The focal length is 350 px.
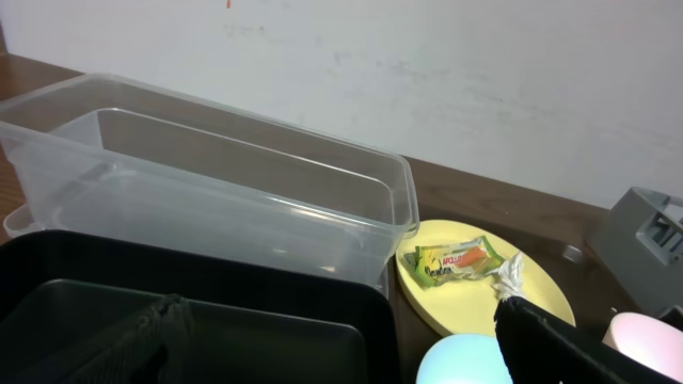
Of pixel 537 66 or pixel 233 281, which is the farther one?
pixel 537 66

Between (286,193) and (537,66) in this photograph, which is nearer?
(286,193)

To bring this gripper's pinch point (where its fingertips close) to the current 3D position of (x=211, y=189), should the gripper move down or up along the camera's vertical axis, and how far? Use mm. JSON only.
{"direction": "up", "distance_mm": 36}

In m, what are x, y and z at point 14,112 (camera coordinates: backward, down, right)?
(-0.250, -0.059, -0.241)

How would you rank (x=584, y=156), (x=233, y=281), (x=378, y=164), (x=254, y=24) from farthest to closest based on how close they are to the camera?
(x=584, y=156) → (x=254, y=24) → (x=378, y=164) → (x=233, y=281)

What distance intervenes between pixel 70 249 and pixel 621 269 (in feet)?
1.988

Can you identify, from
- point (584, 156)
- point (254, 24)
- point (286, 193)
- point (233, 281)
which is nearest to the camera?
point (233, 281)

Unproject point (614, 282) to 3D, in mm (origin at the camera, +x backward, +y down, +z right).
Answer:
(-436, 114, 344)

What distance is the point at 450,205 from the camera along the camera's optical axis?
1.646 feet

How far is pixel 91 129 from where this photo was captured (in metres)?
0.336

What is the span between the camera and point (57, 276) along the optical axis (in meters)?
0.254

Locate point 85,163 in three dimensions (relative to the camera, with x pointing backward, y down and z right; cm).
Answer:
(-24.2, -2.1, -18.2)

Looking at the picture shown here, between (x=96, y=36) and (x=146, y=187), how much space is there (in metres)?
0.453

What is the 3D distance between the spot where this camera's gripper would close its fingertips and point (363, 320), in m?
0.198

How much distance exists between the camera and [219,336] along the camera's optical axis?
250mm

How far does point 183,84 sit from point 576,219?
689 millimetres

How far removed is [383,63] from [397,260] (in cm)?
33.8

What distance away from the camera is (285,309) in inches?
10.98

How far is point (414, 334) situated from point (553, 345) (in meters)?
0.239

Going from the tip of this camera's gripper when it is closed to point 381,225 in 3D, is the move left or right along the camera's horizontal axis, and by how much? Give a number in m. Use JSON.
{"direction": "right", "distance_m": 0.027}

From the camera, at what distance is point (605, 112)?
0.572 m

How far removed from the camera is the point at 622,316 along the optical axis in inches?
12.18

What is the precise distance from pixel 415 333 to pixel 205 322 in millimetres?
171

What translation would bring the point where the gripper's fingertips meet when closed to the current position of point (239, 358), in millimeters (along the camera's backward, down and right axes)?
(-144, 82, -72)

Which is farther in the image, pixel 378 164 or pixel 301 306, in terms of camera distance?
pixel 378 164

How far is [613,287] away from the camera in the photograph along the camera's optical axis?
42.7 cm

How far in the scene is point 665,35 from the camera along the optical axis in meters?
0.512
